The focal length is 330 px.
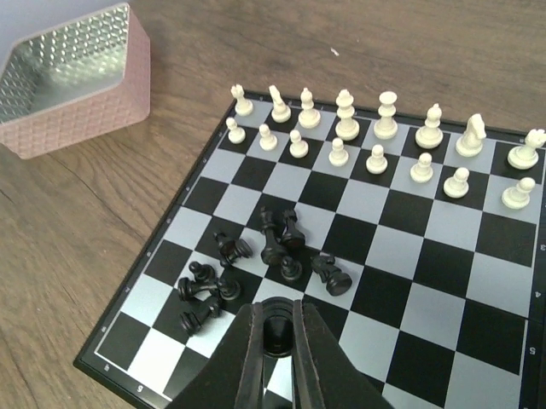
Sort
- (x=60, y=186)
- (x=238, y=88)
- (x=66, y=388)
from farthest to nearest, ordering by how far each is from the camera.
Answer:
(x=60, y=186)
(x=238, y=88)
(x=66, y=388)

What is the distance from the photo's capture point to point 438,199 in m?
0.237

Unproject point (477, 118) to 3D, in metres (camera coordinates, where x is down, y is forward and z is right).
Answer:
(-0.059, 0.227, 0.142)

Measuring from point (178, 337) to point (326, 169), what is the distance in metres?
0.168

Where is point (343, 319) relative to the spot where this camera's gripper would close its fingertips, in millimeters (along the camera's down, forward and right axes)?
(40, 117, 44)

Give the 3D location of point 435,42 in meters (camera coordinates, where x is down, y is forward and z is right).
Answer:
(-0.167, 0.339, 0.169)

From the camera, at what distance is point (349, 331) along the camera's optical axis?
0.208m

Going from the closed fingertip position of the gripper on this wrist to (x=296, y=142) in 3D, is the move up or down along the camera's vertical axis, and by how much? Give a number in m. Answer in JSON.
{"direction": "up", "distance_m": 0.085}

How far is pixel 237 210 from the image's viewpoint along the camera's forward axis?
271mm

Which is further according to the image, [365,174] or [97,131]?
[97,131]

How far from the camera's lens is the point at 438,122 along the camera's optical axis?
243 millimetres

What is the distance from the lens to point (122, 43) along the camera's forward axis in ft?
1.528

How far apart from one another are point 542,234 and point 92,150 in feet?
1.373

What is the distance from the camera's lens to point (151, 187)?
32.7cm

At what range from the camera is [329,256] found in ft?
0.754

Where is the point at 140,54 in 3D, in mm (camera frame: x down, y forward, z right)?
(-184, 404, -160)

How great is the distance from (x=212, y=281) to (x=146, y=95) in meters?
0.261

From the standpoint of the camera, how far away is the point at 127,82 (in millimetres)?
347

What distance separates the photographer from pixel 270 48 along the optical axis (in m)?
0.393

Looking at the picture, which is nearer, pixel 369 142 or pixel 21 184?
pixel 369 142

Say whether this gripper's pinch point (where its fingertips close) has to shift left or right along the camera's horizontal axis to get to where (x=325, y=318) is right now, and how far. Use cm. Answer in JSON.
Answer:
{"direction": "right", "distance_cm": 3.3}

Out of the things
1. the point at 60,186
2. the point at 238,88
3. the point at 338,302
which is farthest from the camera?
the point at 60,186

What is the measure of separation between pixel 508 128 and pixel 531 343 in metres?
0.173

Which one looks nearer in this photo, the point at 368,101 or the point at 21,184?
the point at 368,101

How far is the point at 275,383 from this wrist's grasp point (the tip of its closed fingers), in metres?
0.132

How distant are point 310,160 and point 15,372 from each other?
0.292 m

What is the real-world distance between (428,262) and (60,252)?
0.318 meters
